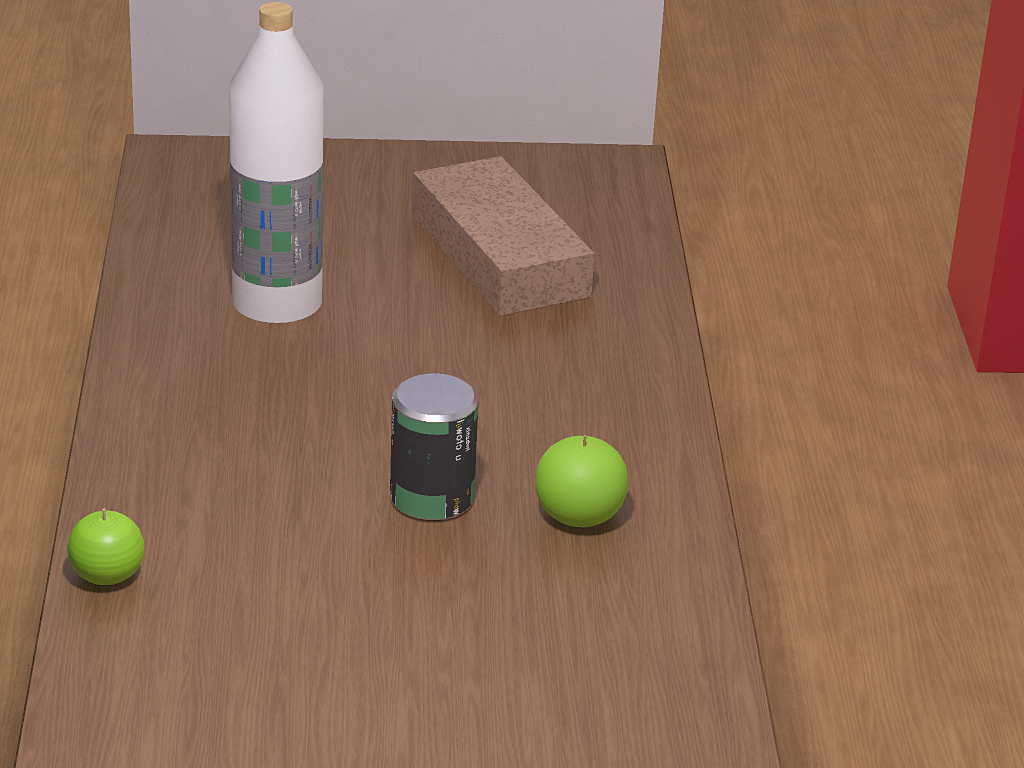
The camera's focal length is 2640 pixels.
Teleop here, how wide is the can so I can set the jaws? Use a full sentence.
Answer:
For the can, the width is 7 cm.
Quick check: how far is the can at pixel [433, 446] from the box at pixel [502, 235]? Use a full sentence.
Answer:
Between the can at pixel [433, 446] and the box at pixel [502, 235], the distance is 42 cm.
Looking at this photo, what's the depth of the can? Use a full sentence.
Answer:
The distance between the lens and the can is 225 cm.
